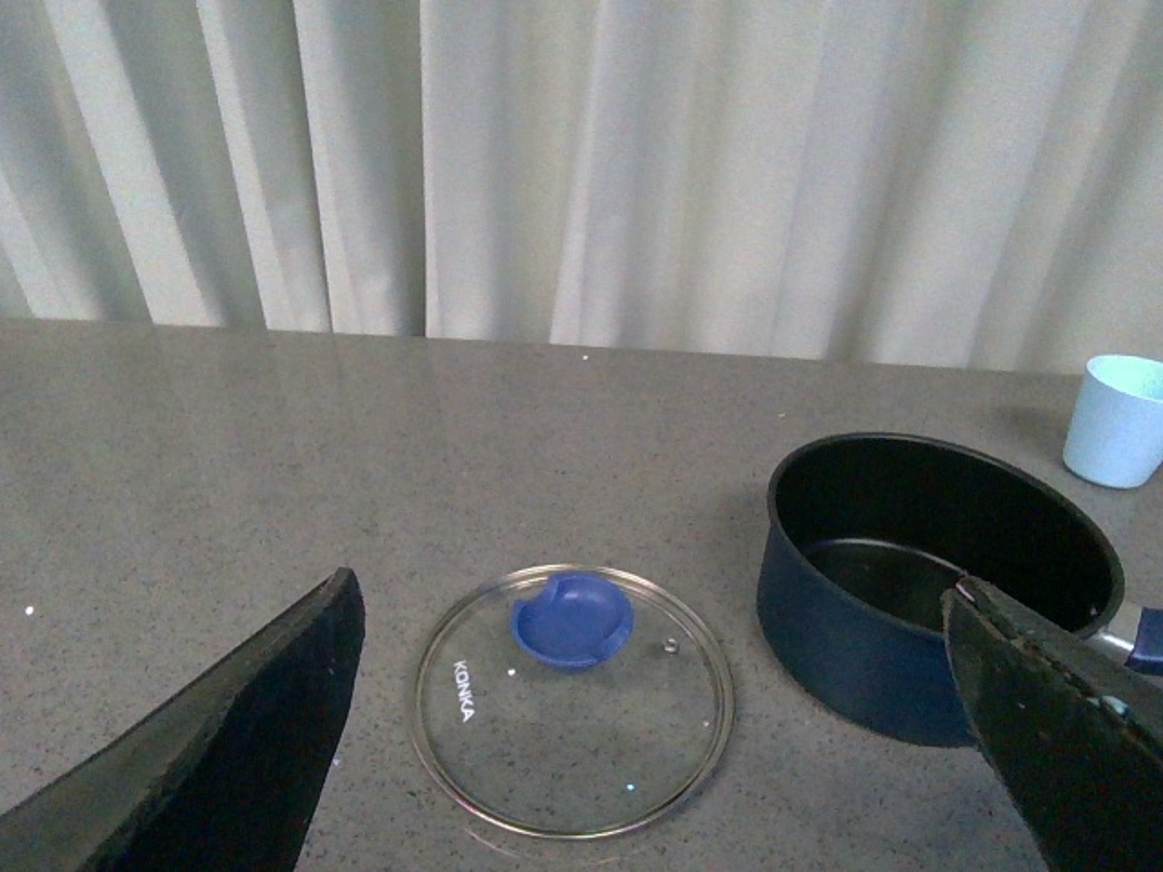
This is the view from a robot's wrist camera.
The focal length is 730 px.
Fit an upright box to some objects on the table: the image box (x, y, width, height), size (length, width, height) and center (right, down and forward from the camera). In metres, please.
- glass pot lid: [411, 565, 323, 274]; [0.161, 0.158, 0.054]; [-0.003, 0.110, 0.363] m

